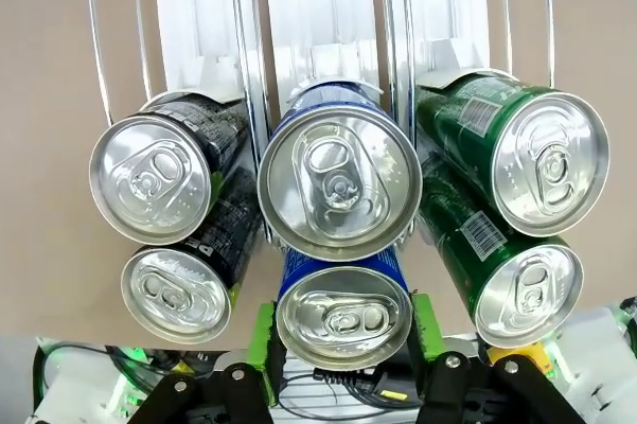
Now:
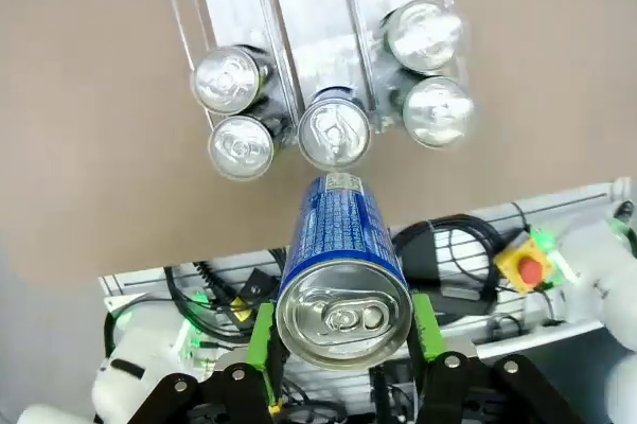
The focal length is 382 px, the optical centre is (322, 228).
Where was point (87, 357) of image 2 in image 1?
[28, 354]
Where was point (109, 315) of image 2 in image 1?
[40, 350]
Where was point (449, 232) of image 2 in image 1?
hidden
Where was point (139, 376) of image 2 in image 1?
out of view
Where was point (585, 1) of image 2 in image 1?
out of view
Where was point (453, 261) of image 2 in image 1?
hidden
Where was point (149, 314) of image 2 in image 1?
[81, 363]
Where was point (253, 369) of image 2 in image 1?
on the gripper
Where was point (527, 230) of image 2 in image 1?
hidden
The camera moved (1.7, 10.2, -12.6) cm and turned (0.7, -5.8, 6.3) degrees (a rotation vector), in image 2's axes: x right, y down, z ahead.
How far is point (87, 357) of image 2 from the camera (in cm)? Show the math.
Match in image 1: (28, 354)
Lens distortion: too large to triangulate
Estimated depth ~ 162.1 cm
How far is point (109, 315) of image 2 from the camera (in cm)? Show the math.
Match in image 1: (40, 350)
Lens distortion: too large to triangulate
Estimated depth ~ 73.0 cm
